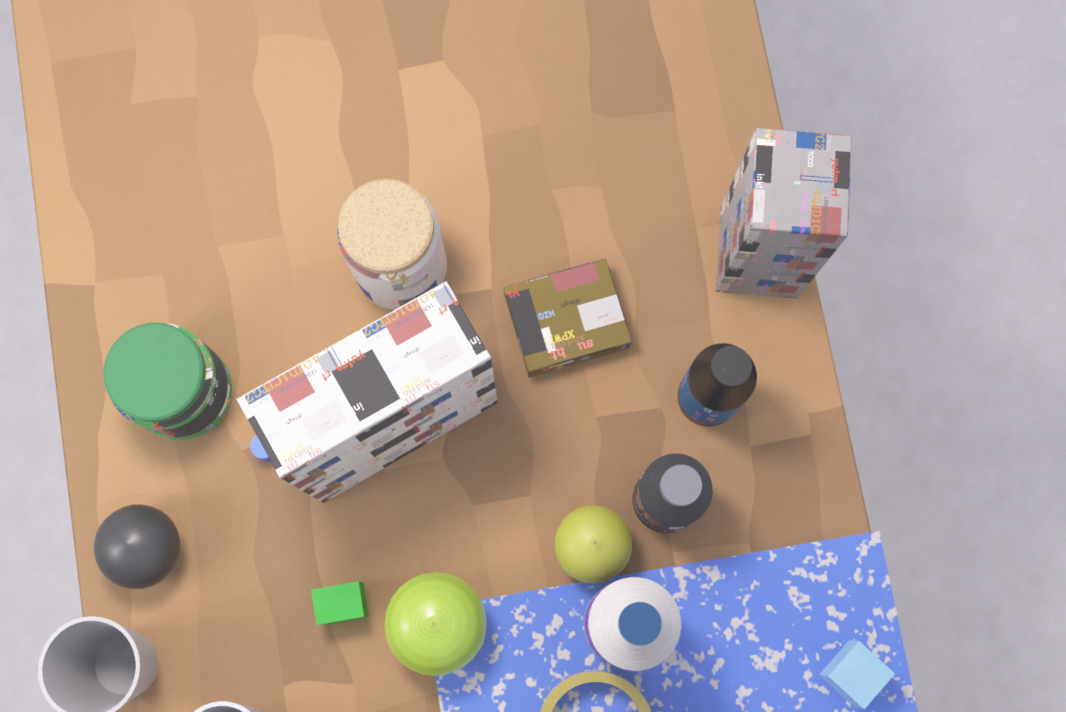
Question: I want to know how far the bottle @ 716,384 is from the camera. Tell me briefly.
Answer: Somewhere near 42.1 in.

Question: How much distance separates the camera from the ball @ 136,546? Tell me briefly.
Answer: It's about 43.5 in away.

Question: How far does the cube @ 857,674 sit from the ball @ 136,546? Tell me briefly.
Answer: Straight line: 22.3 in.

Question: Who's farther from the camera here, the jar @ 167,381 or the spot at 1023,651? Tell me briefly.
Answer: The spot at 1023,651 sits farther back.

Question: The cube @ 857,674 — depth? Tell me briefly.
Answer: Its depth is about 43.9 in.

Question: How far is the spot at 175,435 to the bottle @ 716,384? Tell me briefly.
Answer: It's about 17.1 in.

Question: From where this photo was taken, how far away is the spot at 175,435? Tell me briefly.
Answer: 45.4 in.

